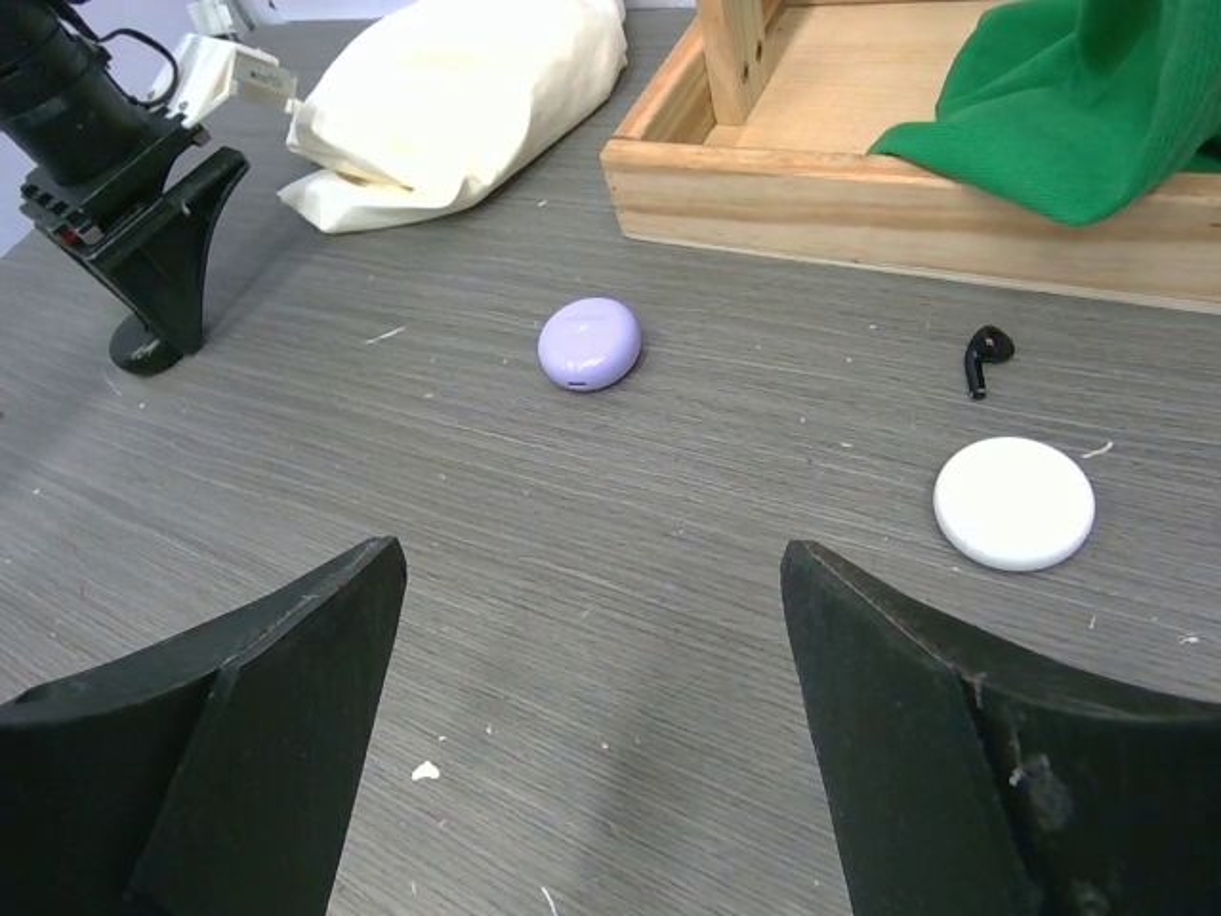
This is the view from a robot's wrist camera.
1. What's the distance between the lilac charging case at 592,338 and the earbud at 989,344?
Around 16.6 centimeters.
2. How wide is the lilac charging case, for grasping purposes?
Around 4.8 centimeters.
3. What's the z-distance of the lilac charging case from the camera?
Around 34.2 centimeters.
